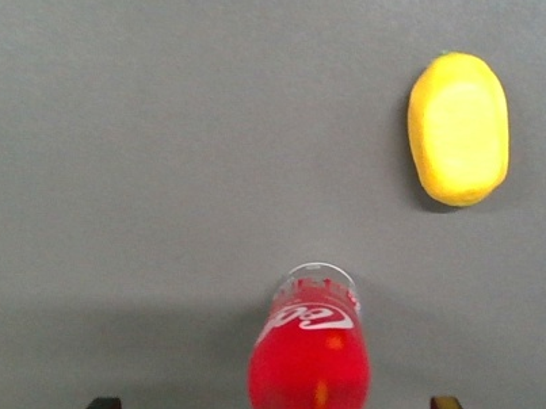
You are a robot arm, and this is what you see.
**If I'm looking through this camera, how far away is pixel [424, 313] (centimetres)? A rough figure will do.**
32 centimetres.

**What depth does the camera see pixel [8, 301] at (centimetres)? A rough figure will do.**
34 centimetres.

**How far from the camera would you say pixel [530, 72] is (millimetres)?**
295 millimetres.

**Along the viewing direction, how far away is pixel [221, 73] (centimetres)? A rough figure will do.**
31 centimetres.

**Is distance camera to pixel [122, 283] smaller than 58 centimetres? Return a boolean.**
True

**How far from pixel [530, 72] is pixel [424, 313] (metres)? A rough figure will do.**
0.16 metres.

